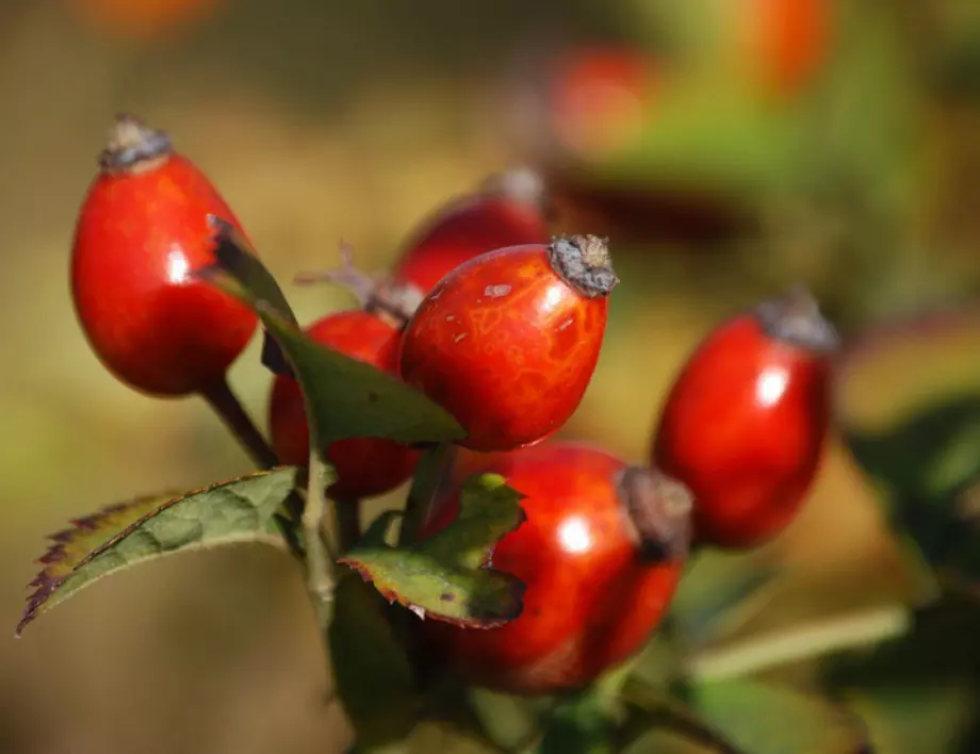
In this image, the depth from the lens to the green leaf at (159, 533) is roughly 11 centimeters.
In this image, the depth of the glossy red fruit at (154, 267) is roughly 13 centimeters.
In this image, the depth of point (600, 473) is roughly 14 centimeters.
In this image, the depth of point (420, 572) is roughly 12 centimeters.
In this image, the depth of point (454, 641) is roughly 13 centimeters.
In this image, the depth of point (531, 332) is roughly 11 centimeters.
